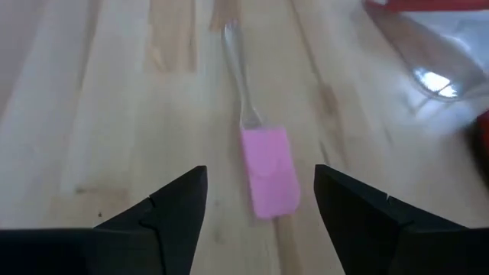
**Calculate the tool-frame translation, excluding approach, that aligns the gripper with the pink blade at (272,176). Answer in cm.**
0.8 right and 2.7 down

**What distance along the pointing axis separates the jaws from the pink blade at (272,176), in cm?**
4.8

